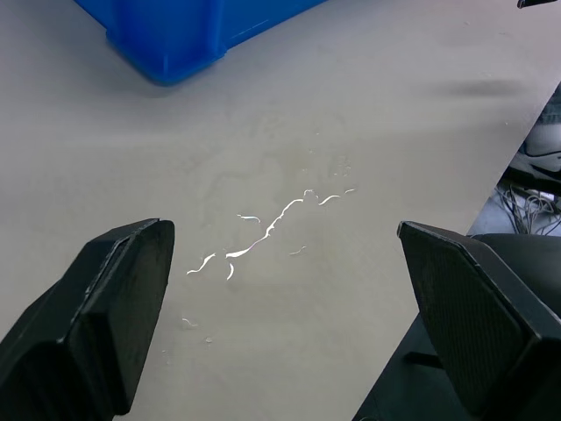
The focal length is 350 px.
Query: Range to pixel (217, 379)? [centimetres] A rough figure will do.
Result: 11 centimetres
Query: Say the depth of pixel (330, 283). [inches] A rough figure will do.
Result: 6 inches
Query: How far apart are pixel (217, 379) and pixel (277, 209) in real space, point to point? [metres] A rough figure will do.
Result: 0.07 metres
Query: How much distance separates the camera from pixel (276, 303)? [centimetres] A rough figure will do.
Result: 13 centimetres
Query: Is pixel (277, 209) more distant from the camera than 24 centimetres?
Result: no
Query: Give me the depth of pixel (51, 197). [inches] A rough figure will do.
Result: 5 inches
